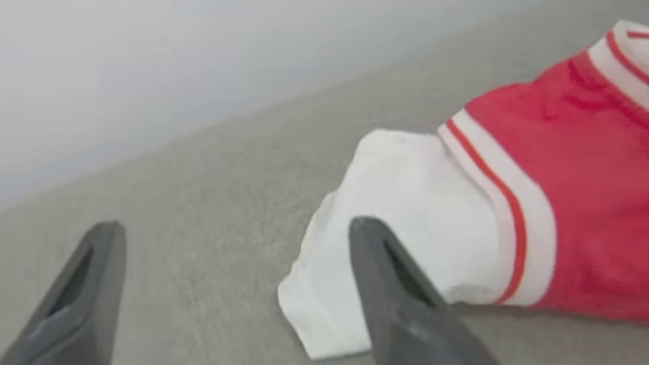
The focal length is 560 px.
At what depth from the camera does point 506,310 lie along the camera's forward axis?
0.236 metres

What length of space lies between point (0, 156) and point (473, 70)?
1.238ft

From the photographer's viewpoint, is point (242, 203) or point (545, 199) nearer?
point (545, 199)

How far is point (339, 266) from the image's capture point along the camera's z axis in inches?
8.86

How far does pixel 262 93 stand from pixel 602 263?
0.377 meters

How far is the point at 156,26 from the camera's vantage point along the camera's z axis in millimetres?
454

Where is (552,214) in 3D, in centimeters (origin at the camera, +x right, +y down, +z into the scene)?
(7.8, 1.1, 21.2)

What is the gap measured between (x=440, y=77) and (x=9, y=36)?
318 millimetres

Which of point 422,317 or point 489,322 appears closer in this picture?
point 422,317

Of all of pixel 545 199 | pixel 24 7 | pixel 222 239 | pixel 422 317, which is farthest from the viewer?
pixel 24 7

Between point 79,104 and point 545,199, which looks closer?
point 545,199

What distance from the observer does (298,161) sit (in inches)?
12.80

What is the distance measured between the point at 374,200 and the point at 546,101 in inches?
3.79

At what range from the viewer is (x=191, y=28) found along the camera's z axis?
1.537 feet

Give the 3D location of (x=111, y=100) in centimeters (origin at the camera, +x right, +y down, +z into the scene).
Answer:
(-18.3, -7.1, 46.9)

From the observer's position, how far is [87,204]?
332mm

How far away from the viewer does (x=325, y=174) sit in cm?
31.3

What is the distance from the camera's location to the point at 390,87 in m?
0.368

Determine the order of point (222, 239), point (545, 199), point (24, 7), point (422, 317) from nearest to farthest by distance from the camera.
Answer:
point (422, 317)
point (545, 199)
point (222, 239)
point (24, 7)

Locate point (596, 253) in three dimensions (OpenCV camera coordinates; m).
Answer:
(0.091, 0.024, 0.209)

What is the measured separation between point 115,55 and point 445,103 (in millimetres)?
272

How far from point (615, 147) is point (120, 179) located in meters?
0.263

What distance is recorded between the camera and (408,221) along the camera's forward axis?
22.2cm
